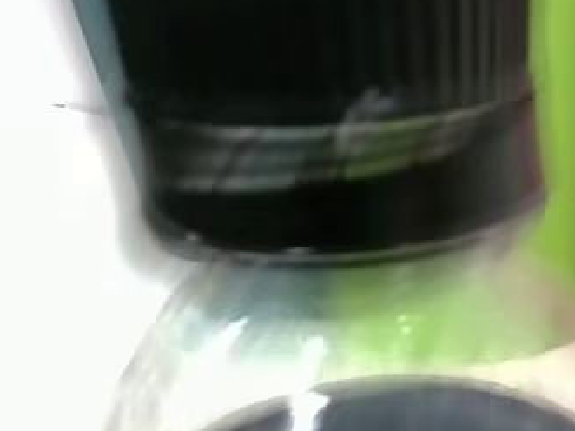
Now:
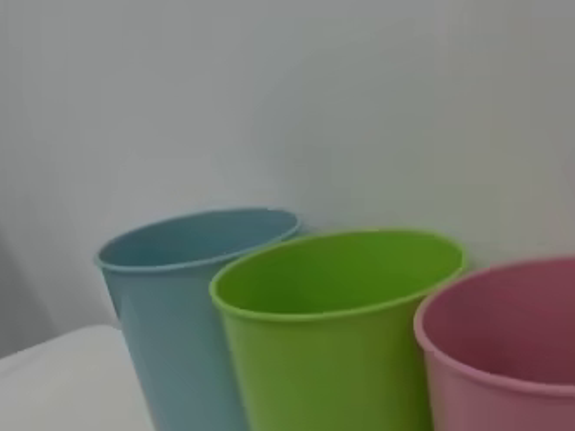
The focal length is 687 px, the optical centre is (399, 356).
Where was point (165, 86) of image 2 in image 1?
out of view
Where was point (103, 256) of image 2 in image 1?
out of view
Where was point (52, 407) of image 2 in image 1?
out of view
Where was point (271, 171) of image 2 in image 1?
out of view
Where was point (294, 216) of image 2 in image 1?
out of view
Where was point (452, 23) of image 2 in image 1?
out of view
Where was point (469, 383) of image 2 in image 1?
out of view
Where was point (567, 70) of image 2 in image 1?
out of view
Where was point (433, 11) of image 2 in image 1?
out of view
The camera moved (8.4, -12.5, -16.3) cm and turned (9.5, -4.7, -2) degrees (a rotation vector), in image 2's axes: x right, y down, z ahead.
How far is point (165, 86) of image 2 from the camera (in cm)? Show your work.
In image 1: out of view, so can't triangulate
Depth ≈ 66.1 cm
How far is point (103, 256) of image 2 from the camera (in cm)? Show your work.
In image 1: out of view, so can't triangulate
Depth ≈ 53.4 cm
